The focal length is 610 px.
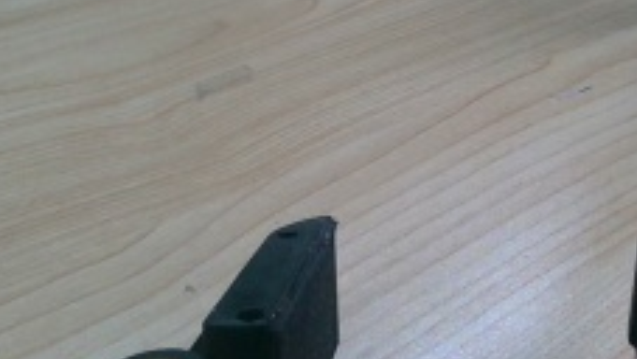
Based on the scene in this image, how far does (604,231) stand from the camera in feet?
0.536

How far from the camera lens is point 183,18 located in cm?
26.4

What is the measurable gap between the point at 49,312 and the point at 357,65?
133 mm

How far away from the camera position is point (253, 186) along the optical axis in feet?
0.611

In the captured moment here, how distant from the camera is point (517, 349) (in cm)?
13.8

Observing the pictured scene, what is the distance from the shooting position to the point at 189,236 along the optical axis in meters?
0.173

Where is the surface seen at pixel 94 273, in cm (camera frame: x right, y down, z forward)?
(-5.6, 2.4, 16.5)

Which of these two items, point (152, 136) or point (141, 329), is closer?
point (141, 329)

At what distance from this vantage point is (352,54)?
9.41 inches

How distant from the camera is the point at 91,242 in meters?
0.174

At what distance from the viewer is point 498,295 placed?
15.0cm

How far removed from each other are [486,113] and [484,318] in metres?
0.087

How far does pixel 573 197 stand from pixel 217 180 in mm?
107

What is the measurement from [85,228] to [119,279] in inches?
0.87

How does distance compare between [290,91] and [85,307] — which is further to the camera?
[290,91]

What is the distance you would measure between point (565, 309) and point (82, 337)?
11.7 cm

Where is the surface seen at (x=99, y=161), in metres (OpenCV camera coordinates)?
(-0.064, -0.005, 0.199)

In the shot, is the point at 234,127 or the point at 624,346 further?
the point at 234,127

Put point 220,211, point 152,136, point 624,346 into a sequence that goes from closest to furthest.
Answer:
point 624,346, point 220,211, point 152,136

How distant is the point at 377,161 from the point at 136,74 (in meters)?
0.097

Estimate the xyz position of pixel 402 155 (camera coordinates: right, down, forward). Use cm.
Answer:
(2.7, -0.7, 19.3)

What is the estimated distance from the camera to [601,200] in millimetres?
173

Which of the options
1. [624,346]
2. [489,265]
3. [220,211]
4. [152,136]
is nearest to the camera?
[624,346]
